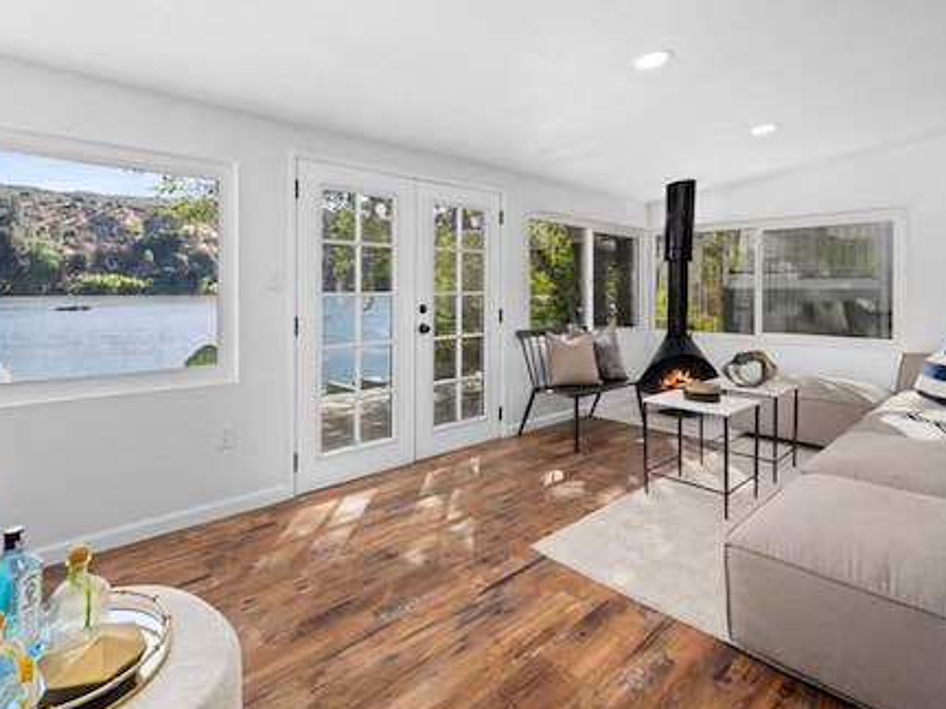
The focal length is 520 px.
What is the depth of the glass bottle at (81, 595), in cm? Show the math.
Endpoints: (80, 543), (75, 637)
Physical size ≈ 20.6 cm
Size in the image = √((80 − 75)² + (637 − 543)²) = 94 px
Depth = focal length × physical size / size in the image = 520 × 20.6 / 94 = 114.0 cm
